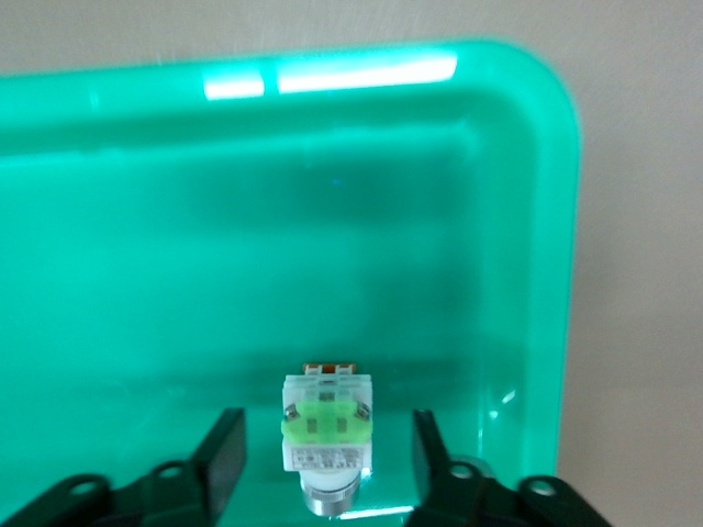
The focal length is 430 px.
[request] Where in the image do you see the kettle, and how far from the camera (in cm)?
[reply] The camera can't see the kettle from here.
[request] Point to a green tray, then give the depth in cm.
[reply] (131, 221), 17.4cm
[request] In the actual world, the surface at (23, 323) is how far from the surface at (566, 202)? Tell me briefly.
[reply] As the crow flies, the surface at (23, 323) to the surface at (566, 202) is 23.0cm.
